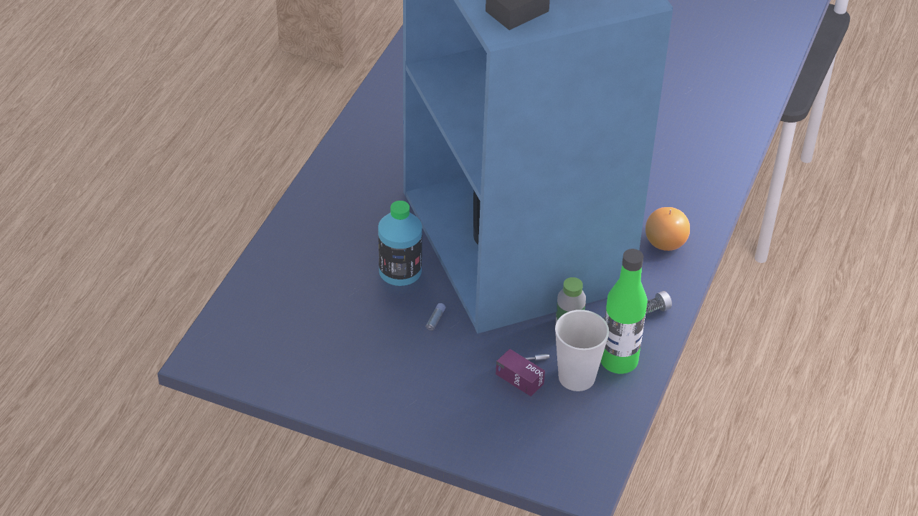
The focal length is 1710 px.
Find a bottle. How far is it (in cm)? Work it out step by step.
Position in the image: (625, 316)
Edge pixels: (606, 308), (645, 313)
Apparent span = √((645 − 606)² + (313 − 308)²) = 39 px
True span ≈ 5.8 cm
Depth = focal length × true span ÷ apparent span = 1710 × 5.8 ÷ 39 = 254.3 cm
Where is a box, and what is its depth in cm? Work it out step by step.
Position in the image: (520, 372)
Edge pixels: (499, 359), (541, 385)
Apparent span = √((541 − 499)² + (385 − 359)²) = 49 px
True span ≈ 7.7 cm
Depth = focal length × true span ÷ apparent span = 1710 × 7.7 ÷ 49 = 268.7 cm
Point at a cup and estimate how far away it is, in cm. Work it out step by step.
Position in the image: (579, 347)
Edge pixels: (581, 309), (581, 390)
Apparent span = 390 − 309 = 81 px
True span ≈ 12.4 cm
Depth = focal length × true span ÷ apparent span = 1710 × 12.4 ÷ 81 = 261.8 cm
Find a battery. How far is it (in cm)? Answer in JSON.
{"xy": [435, 317], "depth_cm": 270.6}
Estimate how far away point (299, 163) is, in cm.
417.4
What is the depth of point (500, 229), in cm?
255.1
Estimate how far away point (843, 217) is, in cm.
408.6
